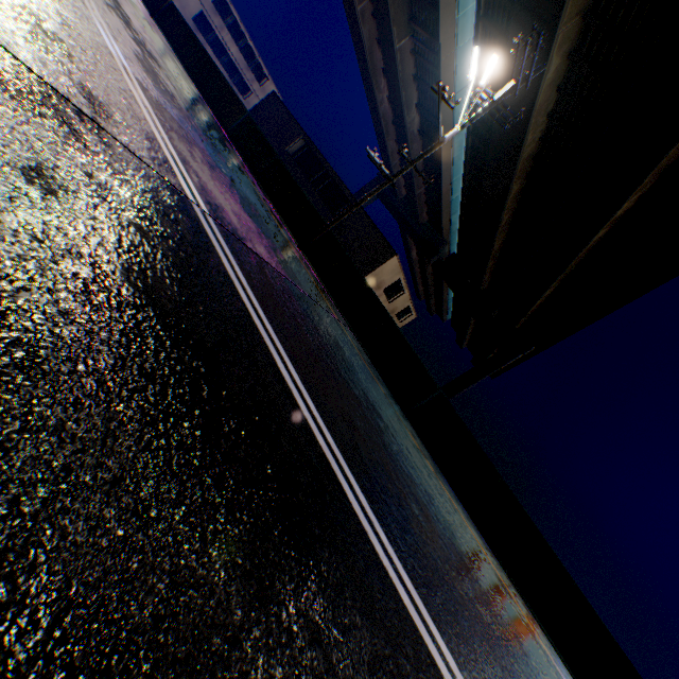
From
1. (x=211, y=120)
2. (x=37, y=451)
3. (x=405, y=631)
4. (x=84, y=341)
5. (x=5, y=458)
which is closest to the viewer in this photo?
(x=5, y=458)

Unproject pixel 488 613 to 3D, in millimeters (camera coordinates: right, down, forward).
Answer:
(2106, 3875, 4797)

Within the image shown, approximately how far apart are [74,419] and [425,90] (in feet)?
110

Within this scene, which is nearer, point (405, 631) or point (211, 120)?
point (405, 631)

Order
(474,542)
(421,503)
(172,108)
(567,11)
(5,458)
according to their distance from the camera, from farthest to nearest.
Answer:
(567,11) → (474,542) → (172,108) → (421,503) → (5,458)

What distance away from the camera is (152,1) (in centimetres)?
1817

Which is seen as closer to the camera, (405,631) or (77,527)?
(77,527)

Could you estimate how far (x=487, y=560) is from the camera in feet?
24.7

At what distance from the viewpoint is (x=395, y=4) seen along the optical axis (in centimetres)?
2197

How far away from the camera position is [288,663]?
1405mm

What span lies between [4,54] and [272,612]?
152 inches

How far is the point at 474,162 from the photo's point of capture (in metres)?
30.2

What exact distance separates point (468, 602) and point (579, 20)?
2145cm

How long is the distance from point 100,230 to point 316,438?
2.27 m

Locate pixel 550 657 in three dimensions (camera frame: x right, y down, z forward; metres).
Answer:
(4.42, 6.67, 7.13)

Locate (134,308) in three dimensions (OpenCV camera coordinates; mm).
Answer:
(-1163, -177, 1924)

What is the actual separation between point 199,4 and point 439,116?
153 ft

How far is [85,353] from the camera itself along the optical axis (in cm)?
145

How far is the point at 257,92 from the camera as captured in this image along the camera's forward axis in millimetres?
50062

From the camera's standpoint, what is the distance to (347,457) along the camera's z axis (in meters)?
3.54

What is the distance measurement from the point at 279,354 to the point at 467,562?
4.87m

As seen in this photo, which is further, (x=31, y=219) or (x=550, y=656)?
(x=550, y=656)

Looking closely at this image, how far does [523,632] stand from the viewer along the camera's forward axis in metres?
6.20
